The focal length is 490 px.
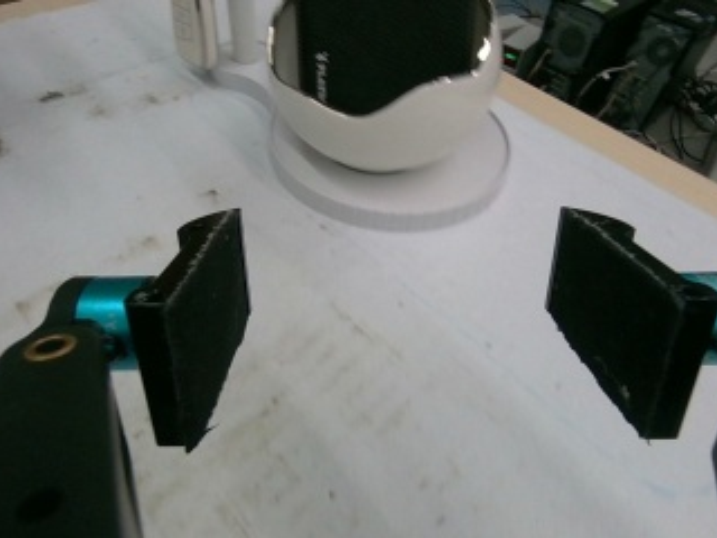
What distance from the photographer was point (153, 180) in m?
0.308

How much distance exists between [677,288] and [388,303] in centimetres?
18.7

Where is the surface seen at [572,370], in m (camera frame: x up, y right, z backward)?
(-0.051, 0.106, -0.240)

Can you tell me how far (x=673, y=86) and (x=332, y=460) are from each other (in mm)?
1704

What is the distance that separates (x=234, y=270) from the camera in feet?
0.354

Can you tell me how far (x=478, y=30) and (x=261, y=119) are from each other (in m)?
0.172

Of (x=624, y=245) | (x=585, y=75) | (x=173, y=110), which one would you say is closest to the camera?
(x=624, y=245)

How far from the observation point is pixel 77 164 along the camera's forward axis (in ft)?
1.030

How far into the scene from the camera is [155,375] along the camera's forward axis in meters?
0.076

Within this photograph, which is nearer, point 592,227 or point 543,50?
point 592,227

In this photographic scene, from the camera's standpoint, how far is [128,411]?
0.696 feet

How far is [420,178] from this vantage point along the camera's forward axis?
306mm

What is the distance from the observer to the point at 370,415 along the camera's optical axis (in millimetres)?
219

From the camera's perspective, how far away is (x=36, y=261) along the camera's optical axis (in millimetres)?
262

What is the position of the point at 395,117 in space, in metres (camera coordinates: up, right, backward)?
(0.076, 0.019, -0.245)

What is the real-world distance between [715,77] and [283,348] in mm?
2163

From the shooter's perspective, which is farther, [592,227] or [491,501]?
[491,501]
